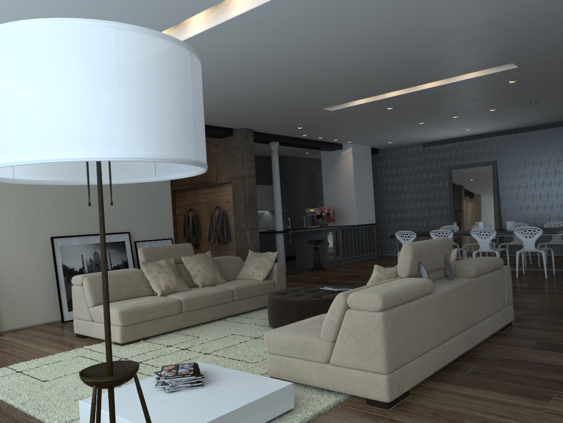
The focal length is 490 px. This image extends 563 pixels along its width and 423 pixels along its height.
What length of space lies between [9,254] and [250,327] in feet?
10.8

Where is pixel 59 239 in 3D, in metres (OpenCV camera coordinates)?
(-3.01, 0.38, 6.61)

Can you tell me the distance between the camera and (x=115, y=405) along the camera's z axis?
2.76m

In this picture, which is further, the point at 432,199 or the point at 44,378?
the point at 432,199

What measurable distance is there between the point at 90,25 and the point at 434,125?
33.1ft

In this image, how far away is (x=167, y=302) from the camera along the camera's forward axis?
5.29 meters

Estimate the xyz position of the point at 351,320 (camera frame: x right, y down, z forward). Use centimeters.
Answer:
(44, 68, 306)

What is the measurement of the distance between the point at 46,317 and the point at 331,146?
7791 mm

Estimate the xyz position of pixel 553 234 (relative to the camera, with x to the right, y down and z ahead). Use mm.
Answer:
(4543, 381, 8147)

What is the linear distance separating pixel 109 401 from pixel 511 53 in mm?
5966

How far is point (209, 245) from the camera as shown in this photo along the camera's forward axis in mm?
10333

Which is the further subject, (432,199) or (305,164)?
(305,164)

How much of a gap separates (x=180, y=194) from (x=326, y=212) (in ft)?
11.6

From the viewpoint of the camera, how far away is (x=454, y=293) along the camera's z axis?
374 cm

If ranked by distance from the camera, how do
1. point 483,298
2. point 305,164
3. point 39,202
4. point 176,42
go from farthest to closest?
point 305,164
point 39,202
point 483,298
point 176,42

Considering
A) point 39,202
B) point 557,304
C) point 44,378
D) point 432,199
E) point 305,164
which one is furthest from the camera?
point 305,164

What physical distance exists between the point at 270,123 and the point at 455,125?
4254 millimetres

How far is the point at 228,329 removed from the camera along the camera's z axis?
17.5 ft

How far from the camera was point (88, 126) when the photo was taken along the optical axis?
1.25 m

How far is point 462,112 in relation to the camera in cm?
925

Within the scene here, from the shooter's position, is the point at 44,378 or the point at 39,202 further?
the point at 39,202

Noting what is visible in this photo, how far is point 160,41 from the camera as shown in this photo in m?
1.37

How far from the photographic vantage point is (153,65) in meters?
1.35
